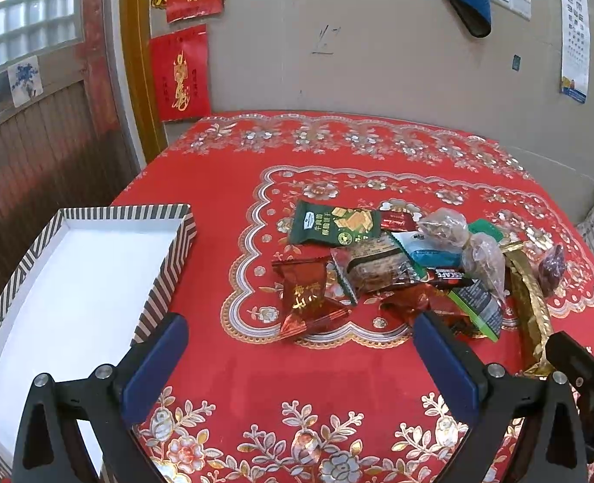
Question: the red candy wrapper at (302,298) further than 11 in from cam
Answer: nope

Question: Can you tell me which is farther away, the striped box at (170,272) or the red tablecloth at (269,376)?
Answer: I think the striped box.

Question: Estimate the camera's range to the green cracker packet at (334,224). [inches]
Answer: Somewhere near 10.9 in.

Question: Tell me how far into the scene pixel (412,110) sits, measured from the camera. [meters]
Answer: Around 0.596 m.

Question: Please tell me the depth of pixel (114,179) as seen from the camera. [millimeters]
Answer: Estimated at 564 mm.

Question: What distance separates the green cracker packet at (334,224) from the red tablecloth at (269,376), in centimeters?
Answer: approx 16.4 cm

